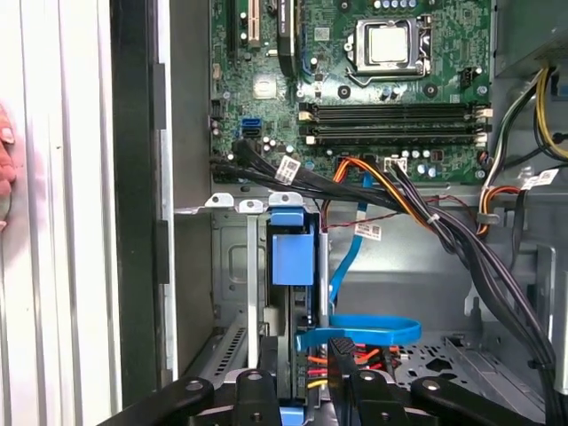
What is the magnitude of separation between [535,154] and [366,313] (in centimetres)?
20.8

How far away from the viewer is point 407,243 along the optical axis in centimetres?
33.5

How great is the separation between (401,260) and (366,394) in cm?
25.2

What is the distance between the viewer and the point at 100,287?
358 millimetres

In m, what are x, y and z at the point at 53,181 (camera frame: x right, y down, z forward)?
(-0.234, -0.038, 0.356)

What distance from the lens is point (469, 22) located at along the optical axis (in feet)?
0.994

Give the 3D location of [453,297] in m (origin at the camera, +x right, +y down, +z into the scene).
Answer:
(0.164, 0.076, 0.335)

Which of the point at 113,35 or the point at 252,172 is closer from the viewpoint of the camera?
the point at 113,35

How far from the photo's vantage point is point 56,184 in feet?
1.169

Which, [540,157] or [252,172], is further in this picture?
[540,157]

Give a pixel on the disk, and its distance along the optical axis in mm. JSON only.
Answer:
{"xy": [293, 257], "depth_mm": 182}

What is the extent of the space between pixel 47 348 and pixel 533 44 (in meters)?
0.523

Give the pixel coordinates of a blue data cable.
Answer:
[373, 330]

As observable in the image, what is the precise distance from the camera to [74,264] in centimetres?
35.9

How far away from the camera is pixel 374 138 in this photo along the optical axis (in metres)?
0.299

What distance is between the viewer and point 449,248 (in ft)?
0.855

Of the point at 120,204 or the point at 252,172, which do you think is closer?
the point at 120,204

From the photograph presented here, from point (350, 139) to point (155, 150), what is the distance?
0.587 feet

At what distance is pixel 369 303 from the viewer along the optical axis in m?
0.341
